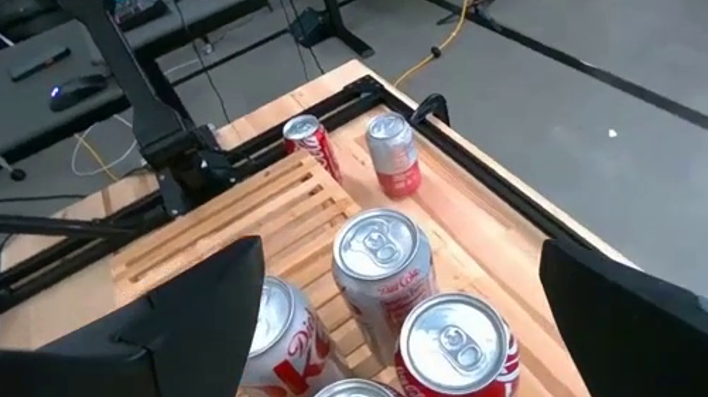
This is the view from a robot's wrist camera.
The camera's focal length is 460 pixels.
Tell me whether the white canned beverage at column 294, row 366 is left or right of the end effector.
left
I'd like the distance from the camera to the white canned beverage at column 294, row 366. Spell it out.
twenty-seven centimetres
